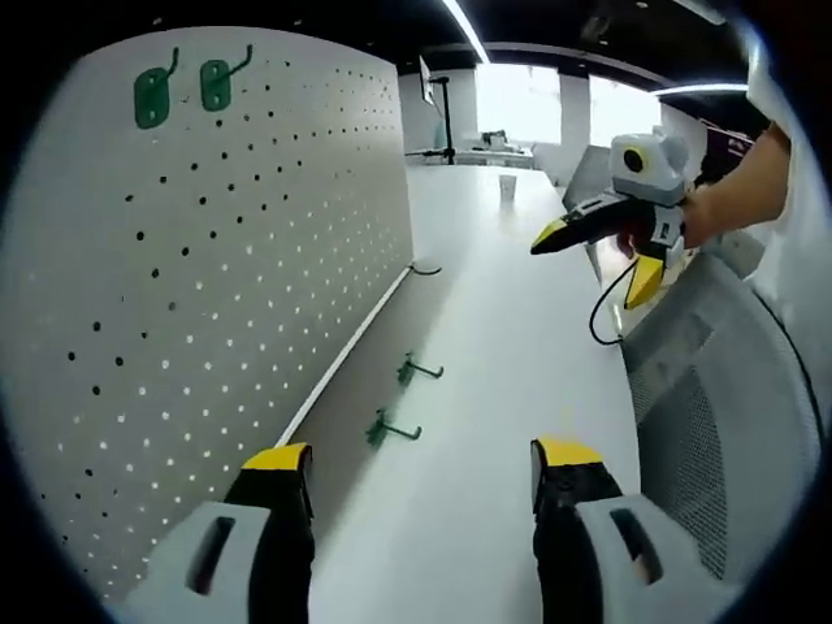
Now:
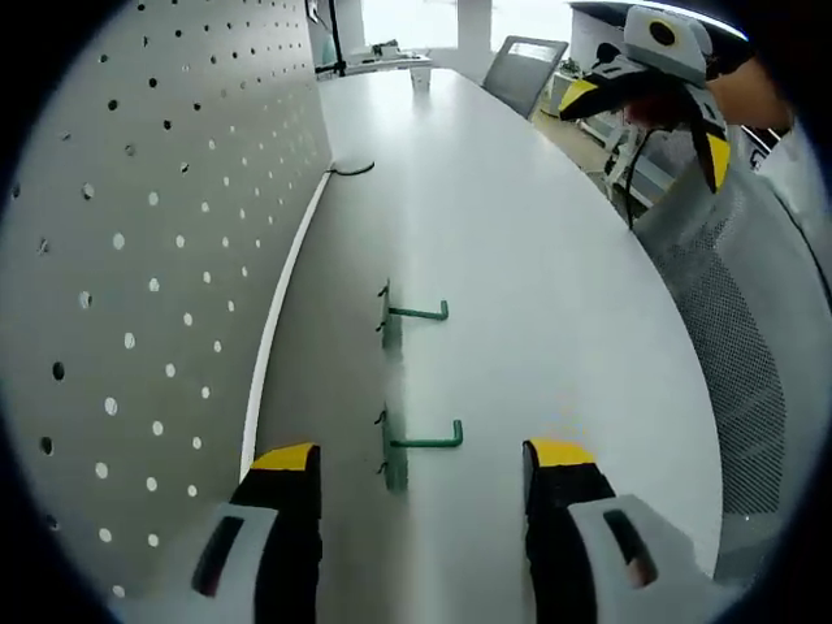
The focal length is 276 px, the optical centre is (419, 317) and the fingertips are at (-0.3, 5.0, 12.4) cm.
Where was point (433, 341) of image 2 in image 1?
[425, 387]
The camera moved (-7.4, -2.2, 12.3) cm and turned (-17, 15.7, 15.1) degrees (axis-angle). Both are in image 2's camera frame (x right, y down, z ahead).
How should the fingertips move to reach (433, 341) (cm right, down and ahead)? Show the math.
Match in image 1: (425, 387)
Lens distortion: small
Corrected for the turn = (425, 387) rotated by (17, -15.7, -15.1) degrees = (357, 311)
Disparity in x = 357 - 433 = -76 px
Pixels from centre = 357 - 419 = -62 px
Depth = (focal length * move right - pixels from centre * move ahead) / disparity = (276 * (-7.4) - (-62) * 12.3) / (-76) = (-2042.4 - (-762.6)) / (-76) = -1279.8 / (-76) = 16.8 cm
Right of the camera = (x - centre x) * depth / focal length = (433 - 419) * 16.8 / 276 = 0.9 cm
Down from the camera = (y - centre y) * depth / focal length = (341 - 317) * 16.8 / 276 = 1.5 cm
Offset = (right, down, depth) - fingertips = (0.9, 1.5, 16.8) - (-0.3, 5.0, 12.4) = (1.2, -3.5, 4.4) cm
Would the fingertips close on that exact spot? no
